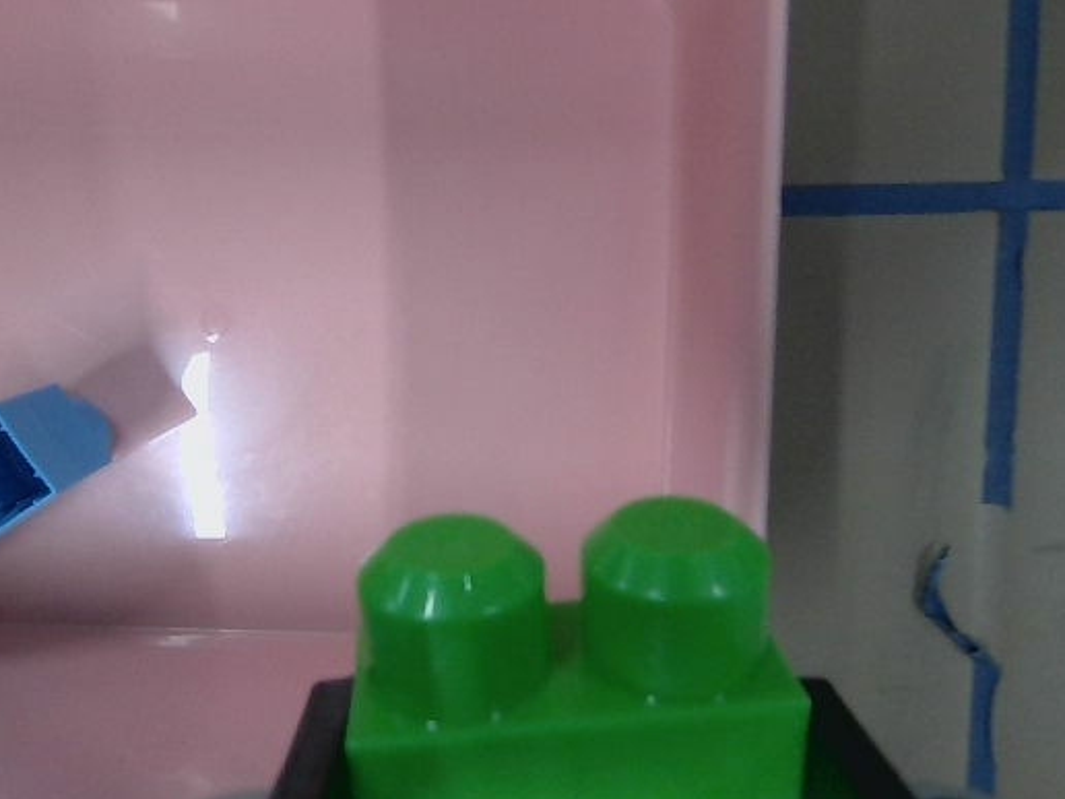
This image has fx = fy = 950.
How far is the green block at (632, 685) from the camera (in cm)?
13.6
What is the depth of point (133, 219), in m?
0.322
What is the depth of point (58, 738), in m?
0.278
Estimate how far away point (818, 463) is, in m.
0.327
